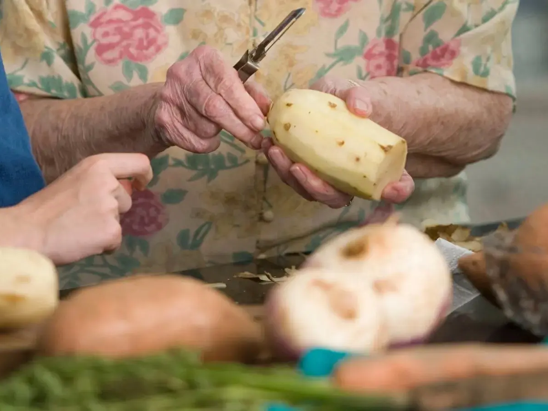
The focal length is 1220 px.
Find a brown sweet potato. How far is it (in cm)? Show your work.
Position in the image: (152, 321)
Opposite edges: (51, 319), (260, 325)
Size in pixels = √((260 − 51)² + (325 − 319)²) = 209 px
Actual size ≈ 12.8 cm
Distance = focal length × actual size / size in pixels = 1220 × 12.8 / 209 = 74.7 cm
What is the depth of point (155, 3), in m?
1.476
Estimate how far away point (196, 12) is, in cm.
148.5
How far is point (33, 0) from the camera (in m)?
1.429
